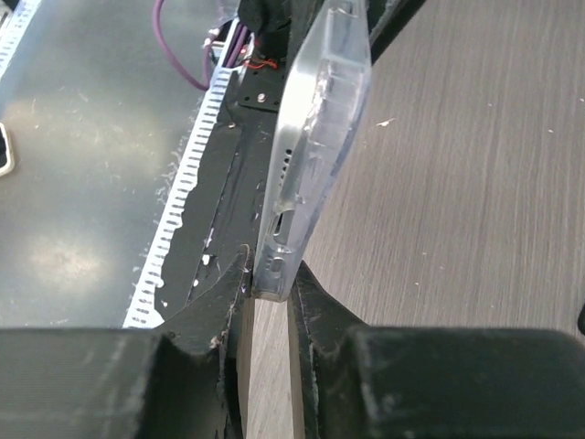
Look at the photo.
<question>i need the depth for the point at [129, 248]</question>
<answer>48.1 centimetres.</answer>
<question>i need the depth for the point at [282, 259]</question>
<answer>11.4 centimetres.</answer>
<question>i need the depth for the point at [58, 163]</question>
<answer>52.8 centimetres.</answer>
<question>i need the depth for the point at [229, 309]</question>
<answer>9.1 centimetres.</answer>
<question>i need the depth for the point at [547, 110]</question>
<answer>47.4 centimetres.</answer>
<question>i need the depth for the point at [212, 159]</question>
<answer>50.2 centimetres.</answer>
<question>Could you work out the distance between the point at [129, 248] and the point at [229, 309]?</question>
<answer>43.2 centimetres.</answer>
